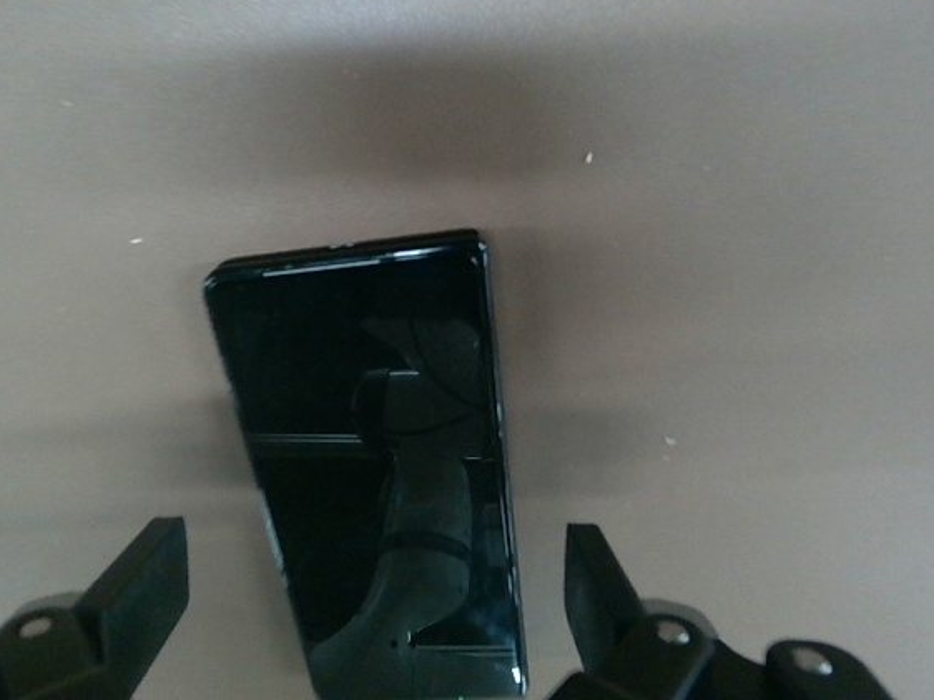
Query: So how far away from us is the phone at column 371, row 468 in this picture? Answer in metres. Roughly is fine. Return JSON.
Result: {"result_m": 0.18}
Query: Operator here: in the gripper camera, should I jog up or down to aim at the phone at column 371, row 468? Return JSON.
Result: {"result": "up"}
